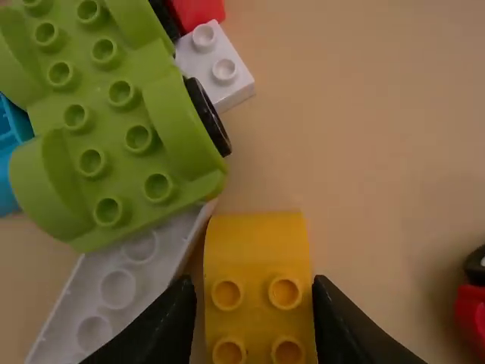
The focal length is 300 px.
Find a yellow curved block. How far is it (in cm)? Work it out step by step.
Location: (258, 251)
Endpoints: (204, 291), (311, 287)
Size in the image = sqrt((311 - 204)^2 + (291 - 287)^2) = 107 px
True size ≈ 3.1 cm
Distance = focal length * true size / size in the image = 300 * 3.1 / 107 = 8.7 cm
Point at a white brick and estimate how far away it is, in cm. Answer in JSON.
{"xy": [216, 67], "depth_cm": 10.9}
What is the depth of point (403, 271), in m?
0.103
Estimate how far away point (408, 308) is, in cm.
10.1
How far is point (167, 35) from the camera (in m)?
0.100
